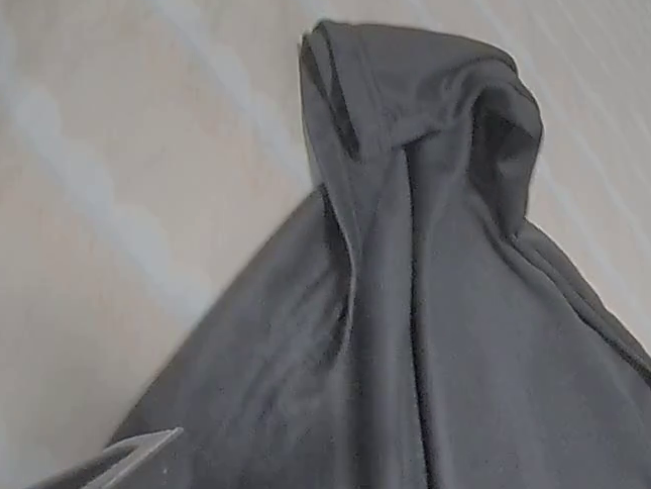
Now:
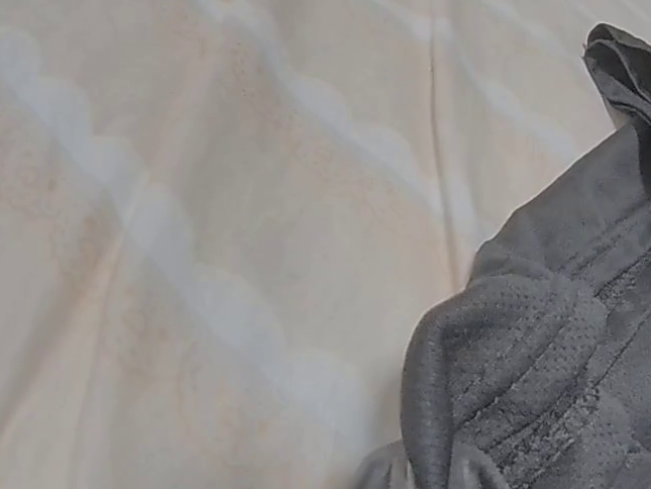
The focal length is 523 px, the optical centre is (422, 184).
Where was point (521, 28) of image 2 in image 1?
[150, 0]
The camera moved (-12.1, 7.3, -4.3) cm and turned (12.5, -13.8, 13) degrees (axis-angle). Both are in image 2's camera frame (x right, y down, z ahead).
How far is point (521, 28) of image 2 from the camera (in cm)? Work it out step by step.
Match in image 1: (150, 0)
Lens distortion: too large to triangulate
Depth by eye ≈ 26.5 cm
